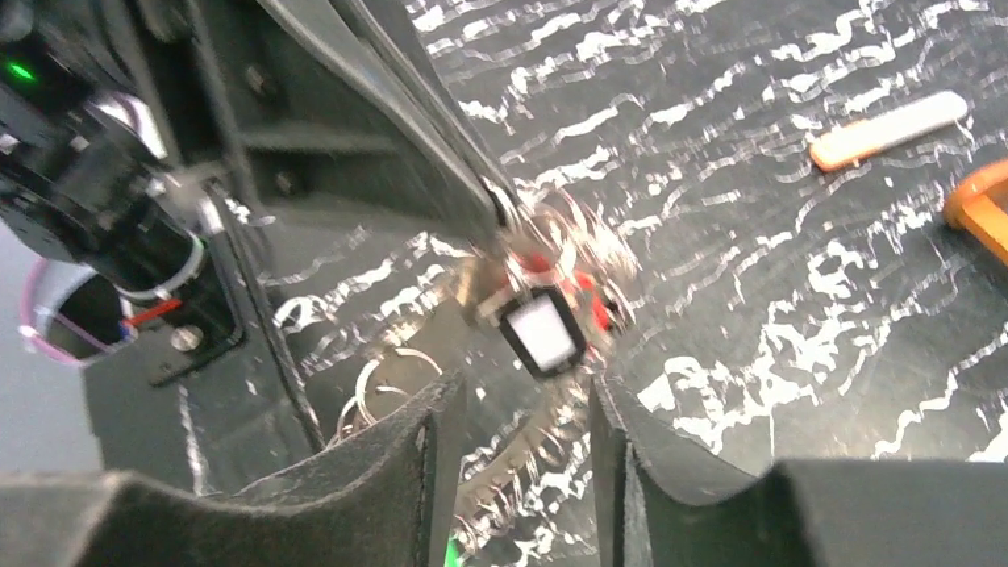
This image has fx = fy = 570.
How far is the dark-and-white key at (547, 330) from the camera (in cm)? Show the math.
Actual size: about 2.0 cm
Edge pixels: (512, 348), (574, 317)
Apparent size = sqrt((574 - 512)^2 + (348 - 317)^2) = 69 px
Depth = focal length * actual size / apparent size = 570 * 2.0 / 69 = 16.5 cm
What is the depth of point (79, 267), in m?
0.466
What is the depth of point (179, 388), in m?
0.387
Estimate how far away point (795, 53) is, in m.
0.485
